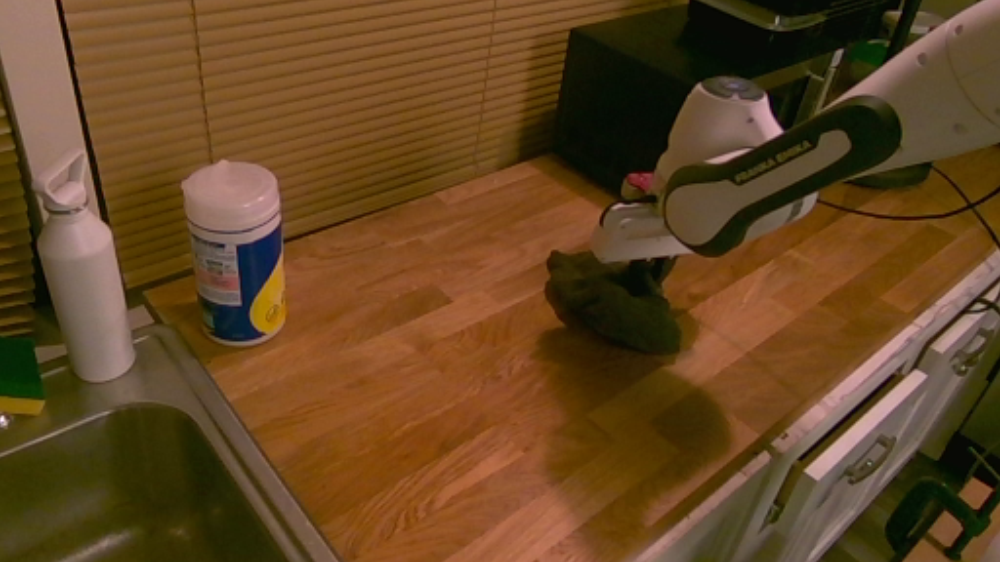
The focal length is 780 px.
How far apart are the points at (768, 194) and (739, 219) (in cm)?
4.0
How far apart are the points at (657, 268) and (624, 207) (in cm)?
14.7
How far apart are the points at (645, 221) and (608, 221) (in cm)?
4.4
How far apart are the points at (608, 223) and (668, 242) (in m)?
0.094
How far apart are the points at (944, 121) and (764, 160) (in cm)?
14.2
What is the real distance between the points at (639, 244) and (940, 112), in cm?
40.1
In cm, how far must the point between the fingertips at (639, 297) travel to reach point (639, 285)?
4.3
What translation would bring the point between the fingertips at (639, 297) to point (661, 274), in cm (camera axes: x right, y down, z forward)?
1.8, -3.5, -4.4
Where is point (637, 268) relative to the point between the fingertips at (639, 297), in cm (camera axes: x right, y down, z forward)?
-1.3, -4.3, -4.4
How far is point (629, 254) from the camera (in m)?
0.976
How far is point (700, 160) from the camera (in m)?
0.865
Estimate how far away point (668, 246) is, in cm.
98.6
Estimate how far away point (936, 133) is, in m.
0.623
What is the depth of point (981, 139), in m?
0.619
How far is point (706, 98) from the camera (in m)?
0.835
